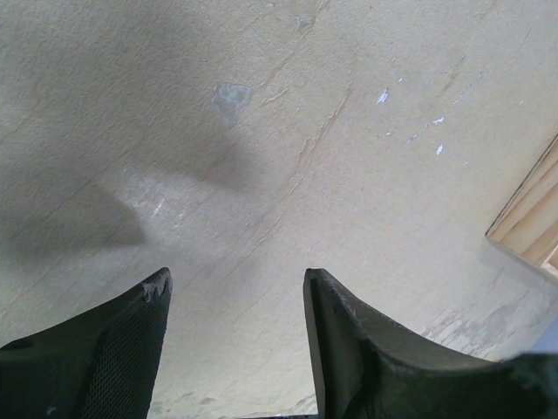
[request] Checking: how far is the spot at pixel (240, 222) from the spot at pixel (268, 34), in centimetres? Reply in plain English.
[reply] Measured point to point, the spot at pixel (240, 222) and the spot at pixel (268, 34) are 8.3 cm apart.
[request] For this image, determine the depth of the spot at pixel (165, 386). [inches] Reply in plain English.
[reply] The spot at pixel (165, 386) appears at a camera distance of 8.2 in.
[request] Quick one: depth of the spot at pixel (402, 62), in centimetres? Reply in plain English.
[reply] The distance between the lens and the spot at pixel (402, 62) is 18.7 cm.
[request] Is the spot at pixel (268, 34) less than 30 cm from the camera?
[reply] Yes.
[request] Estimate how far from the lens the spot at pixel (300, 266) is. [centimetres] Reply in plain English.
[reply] The spot at pixel (300, 266) lies at roughly 22.0 cm from the camera.
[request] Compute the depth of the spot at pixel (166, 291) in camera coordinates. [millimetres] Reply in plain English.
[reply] In camera coordinates, the spot at pixel (166, 291) has a depth of 131 mm.
